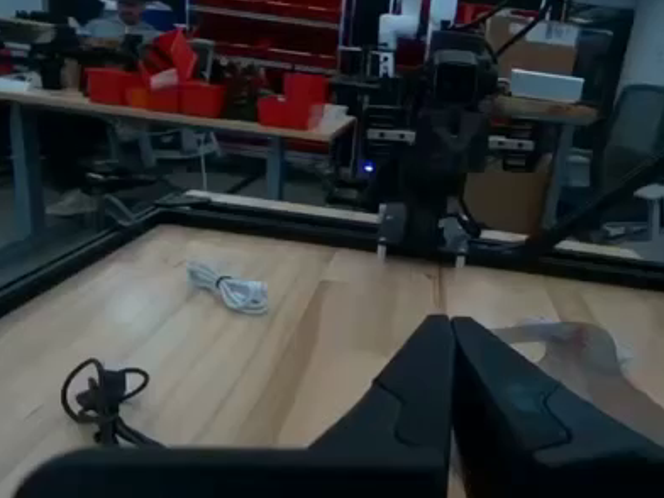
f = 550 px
What's the camera's distance to the surface at 75,100? Roughly is fine. Answer in a sentence.

The distance between the lens and the surface at 75,100 is 2.3 m.

Estimate the distance from the camera to the surface at 217,85. Roughly is fine. Answer in a sentence.

The distance between the lens and the surface at 217,85 is 2.2 m.

What's the distance from my viewpoint to the surface at 5,38? Roughly is fine. Answer in a sentence.

The picture puts the surface at 5,38 at a depth of 2.6 m.

distance camera the surface at 586,117
Roughly is fine. Answer in a sentence.

The surface at 586,117 is at a depth of 2.1 m.

Tell me the distance from the camera to the surface at 4,407. Roughly is fine. Answer in a sentence.

Relative to the camera, the surface at 4,407 sits at a depth of 0.4 m.

Tell me if the surface at 297,458 is farther away than the surface at 141,105.

no

Roughly how far is the surface at 217,85 from the surface at 141,105 in the actual scene? Roughly is fine. Answer in a sentence.

Between the surface at 217,85 and the surface at 141,105, the distance is 0.3 m.

